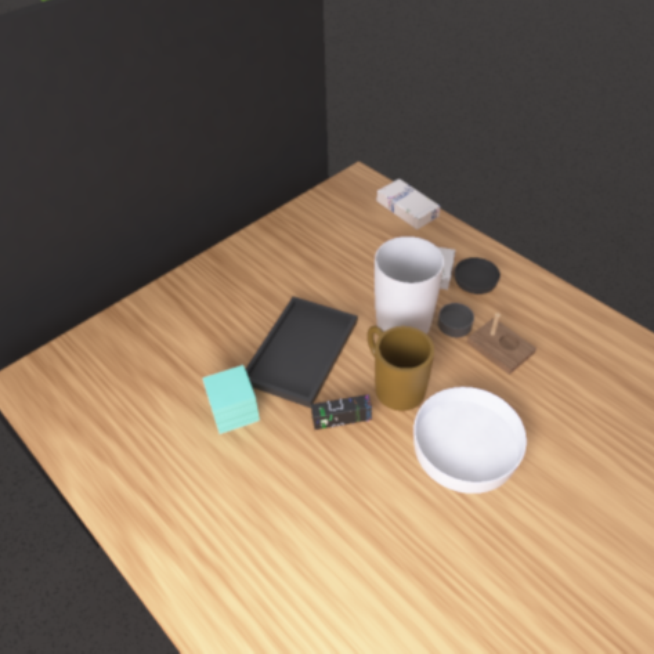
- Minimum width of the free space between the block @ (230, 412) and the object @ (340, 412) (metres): 0.07 meters
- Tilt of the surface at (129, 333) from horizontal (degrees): 0 deg
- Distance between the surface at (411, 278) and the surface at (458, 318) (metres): 0.10 meters
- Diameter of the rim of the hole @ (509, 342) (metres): 0.03 meters
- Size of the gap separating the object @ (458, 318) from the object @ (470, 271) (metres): 0.04 meters
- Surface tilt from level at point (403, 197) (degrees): 1 deg
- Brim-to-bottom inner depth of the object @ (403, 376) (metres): 0.09 meters
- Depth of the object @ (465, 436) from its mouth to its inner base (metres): 0.03 meters
